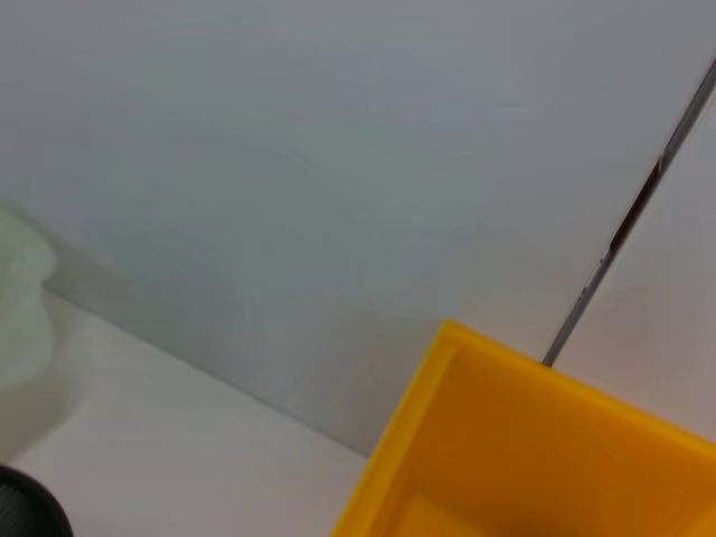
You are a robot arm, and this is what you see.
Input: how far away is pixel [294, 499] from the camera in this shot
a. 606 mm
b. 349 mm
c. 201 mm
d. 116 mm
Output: b.
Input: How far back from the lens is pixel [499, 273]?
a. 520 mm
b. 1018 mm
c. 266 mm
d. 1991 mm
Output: c.
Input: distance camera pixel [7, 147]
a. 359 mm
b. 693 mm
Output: a.
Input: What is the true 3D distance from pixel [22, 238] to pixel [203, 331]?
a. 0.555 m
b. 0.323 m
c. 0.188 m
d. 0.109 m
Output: d.
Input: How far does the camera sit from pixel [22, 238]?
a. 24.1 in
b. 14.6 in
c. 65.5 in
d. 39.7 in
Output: b.
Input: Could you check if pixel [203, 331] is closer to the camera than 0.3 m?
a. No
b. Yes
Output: a.
